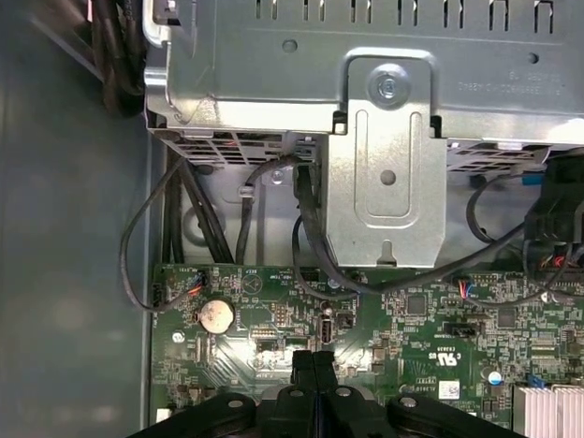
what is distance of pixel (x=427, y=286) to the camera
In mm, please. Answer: 230 mm.
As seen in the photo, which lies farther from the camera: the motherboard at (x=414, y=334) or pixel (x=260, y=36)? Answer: The motherboard at (x=414, y=334).
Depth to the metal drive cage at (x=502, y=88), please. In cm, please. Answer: 15.1 cm.
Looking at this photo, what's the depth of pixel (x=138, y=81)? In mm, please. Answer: 145 mm.
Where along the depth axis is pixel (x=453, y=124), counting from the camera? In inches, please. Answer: 6.0 in.
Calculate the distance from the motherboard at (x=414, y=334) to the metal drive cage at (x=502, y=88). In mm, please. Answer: 148 mm.
